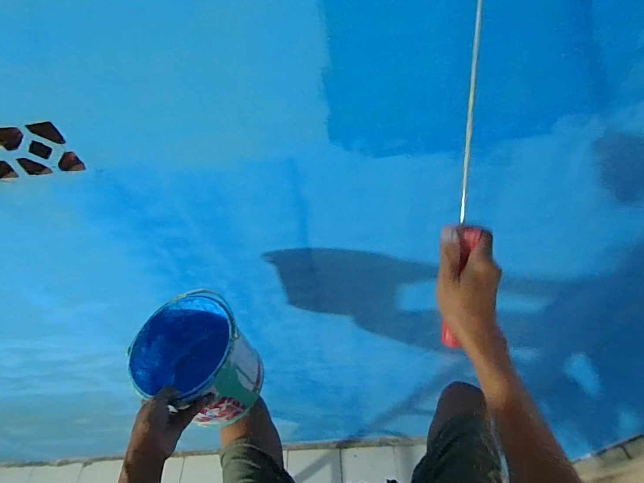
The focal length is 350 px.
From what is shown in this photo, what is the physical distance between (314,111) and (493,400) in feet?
1.507

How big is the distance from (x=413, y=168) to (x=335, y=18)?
26.9 cm

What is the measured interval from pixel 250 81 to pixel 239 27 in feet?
0.247

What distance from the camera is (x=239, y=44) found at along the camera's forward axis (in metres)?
0.521

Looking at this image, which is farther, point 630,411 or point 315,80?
point 630,411

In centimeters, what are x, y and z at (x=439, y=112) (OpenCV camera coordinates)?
(18.2, -19.9, 54.4)

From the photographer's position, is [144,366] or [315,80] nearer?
[315,80]

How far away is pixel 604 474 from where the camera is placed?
1.278m

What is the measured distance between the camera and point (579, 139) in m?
0.627

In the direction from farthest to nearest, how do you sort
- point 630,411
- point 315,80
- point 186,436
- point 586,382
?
point 186,436
point 586,382
point 630,411
point 315,80

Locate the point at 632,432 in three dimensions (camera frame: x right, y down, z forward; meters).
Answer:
(1.002, 0.616, 1.131)

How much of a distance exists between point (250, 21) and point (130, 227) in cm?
49.0

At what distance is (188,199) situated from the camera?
68.3cm

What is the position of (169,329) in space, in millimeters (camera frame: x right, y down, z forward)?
(-296, 171, 681)

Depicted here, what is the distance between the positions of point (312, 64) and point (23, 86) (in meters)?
0.423

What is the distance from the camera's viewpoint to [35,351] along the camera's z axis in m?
1.301

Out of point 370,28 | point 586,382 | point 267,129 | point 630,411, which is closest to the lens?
point 370,28

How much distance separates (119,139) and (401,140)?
1.584 ft

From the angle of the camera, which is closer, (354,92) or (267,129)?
(354,92)

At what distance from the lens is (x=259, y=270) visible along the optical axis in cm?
87.2

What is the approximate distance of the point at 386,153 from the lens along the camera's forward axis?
601 millimetres

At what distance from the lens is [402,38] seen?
48.1cm

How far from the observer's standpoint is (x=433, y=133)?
0.566 m
